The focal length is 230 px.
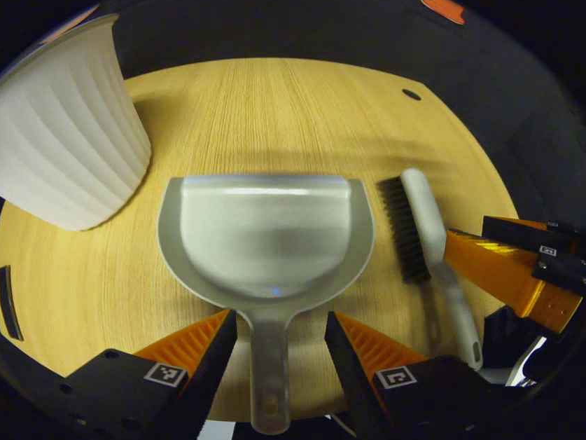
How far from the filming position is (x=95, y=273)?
15.5 cm

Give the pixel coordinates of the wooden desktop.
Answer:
[264,113]

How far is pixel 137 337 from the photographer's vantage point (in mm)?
138

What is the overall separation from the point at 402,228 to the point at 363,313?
0.102 meters

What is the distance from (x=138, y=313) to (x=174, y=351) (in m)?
0.112

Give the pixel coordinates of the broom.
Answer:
[425, 232]

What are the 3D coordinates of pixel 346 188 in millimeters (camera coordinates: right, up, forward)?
(50, 33, 198)

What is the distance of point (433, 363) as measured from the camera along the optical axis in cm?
6.2

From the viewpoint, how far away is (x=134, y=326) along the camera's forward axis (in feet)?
0.466

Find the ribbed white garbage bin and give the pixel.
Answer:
(54,155)

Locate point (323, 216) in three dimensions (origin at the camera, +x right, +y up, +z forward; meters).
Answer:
(0.027, 0.004, 0.194)

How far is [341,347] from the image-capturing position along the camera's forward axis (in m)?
0.100

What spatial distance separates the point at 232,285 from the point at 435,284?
0.671ft

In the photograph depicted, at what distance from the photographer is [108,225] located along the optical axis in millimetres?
178

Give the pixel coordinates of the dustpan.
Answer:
(267,236)

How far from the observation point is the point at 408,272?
195mm

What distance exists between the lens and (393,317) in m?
0.176
